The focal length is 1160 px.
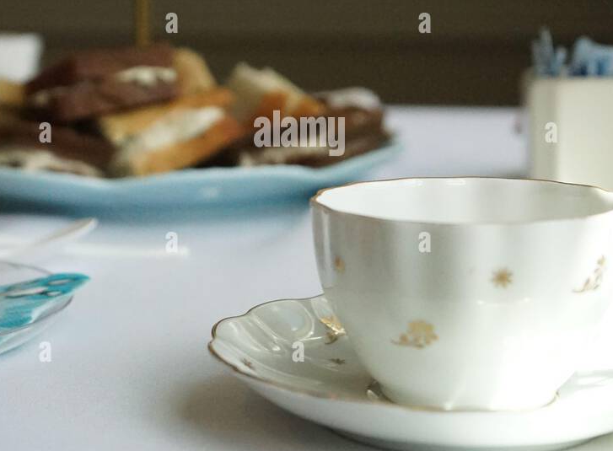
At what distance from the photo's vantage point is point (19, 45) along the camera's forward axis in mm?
1379

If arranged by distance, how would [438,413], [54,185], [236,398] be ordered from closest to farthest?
[438,413], [236,398], [54,185]

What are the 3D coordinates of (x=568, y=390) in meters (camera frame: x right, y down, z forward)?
(0.09, 0.06, 0.41)

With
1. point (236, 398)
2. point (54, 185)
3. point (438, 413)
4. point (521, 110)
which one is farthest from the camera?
point (521, 110)

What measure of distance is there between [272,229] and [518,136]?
44 centimetres

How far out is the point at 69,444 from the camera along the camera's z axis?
384mm

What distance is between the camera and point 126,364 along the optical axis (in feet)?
1.55

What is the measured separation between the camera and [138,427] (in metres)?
0.40

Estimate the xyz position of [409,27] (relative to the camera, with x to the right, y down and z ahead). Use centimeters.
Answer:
(23, -45, 262)

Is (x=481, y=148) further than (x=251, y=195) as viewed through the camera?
Yes

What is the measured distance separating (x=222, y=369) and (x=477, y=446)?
142 mm

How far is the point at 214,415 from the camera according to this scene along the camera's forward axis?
0.41 meters

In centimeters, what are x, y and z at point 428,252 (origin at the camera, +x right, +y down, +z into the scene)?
(4, 1, 36)

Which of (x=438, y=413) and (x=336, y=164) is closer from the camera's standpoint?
(x=438, y=413)

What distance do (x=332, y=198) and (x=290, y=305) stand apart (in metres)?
0.07

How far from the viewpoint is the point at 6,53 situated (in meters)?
1.37

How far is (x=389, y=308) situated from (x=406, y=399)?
0.04m

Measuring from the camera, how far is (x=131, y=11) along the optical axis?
8.94ft

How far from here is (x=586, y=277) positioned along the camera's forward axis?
37 cm

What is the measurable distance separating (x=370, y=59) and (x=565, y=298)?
2.33 metres

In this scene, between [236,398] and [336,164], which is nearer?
[236,398]

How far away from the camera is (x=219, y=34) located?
2.70 meters

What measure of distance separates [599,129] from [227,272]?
270 millimetres
